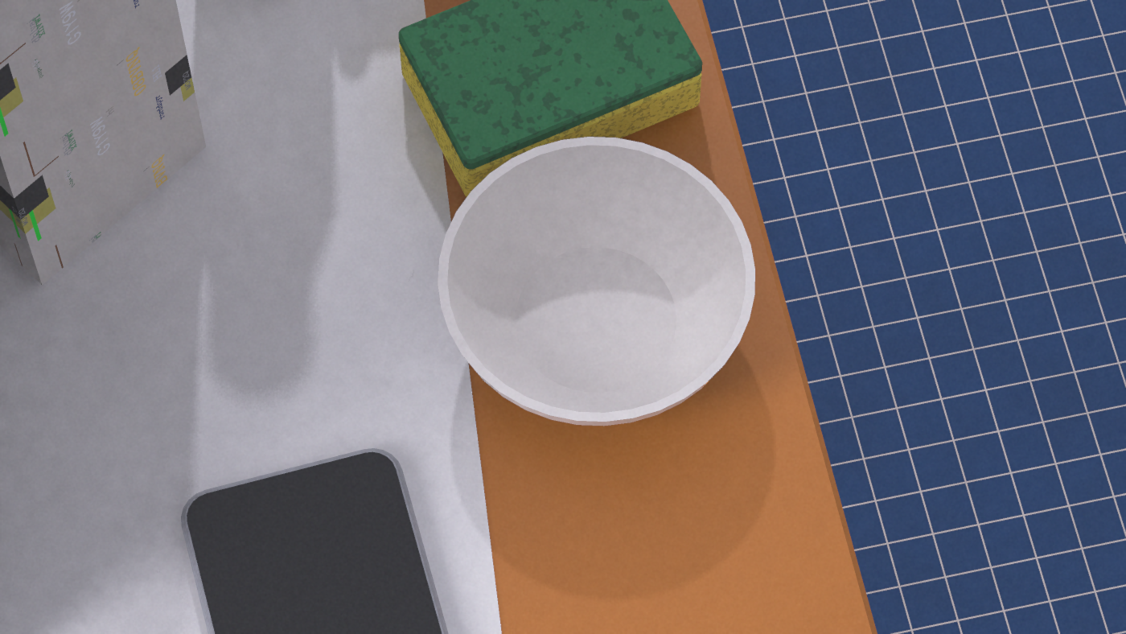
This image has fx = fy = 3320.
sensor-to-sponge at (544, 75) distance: 1075mm.
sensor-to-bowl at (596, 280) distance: 1070mm.
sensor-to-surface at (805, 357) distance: 1887mm.
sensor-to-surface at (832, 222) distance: 1924mm.
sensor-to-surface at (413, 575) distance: 1021mm.
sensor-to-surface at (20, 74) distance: 970mm.
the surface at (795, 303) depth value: 1902mm.
